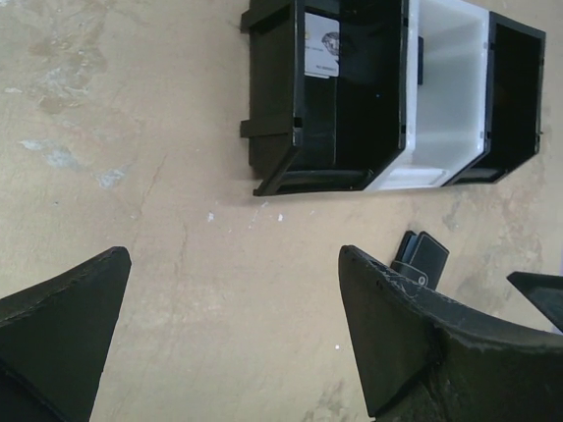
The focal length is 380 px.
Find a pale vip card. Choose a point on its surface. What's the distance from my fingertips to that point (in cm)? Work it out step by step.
Where the fingertips would meet: pixel (232, 254), depth: about 14.8 cm
Pale vip card: pixel (321, 29), depth: about 36.3 cm
Ahead = object depth - fingertip depth = 36.3 - 14.8 = 21.5 cm
Right of the fingertips: about 7.3 cm
Down from the fingertips: about -17.7 cm
Straight-line distance = sqrt(ahead^2 + right^2 + down^2) = sqrt(21.5^2 + 7.3^2 + (-17.7)^2) = 28.8 cm
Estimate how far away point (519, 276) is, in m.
0.421
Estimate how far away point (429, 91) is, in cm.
42.6
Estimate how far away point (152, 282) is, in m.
0.303
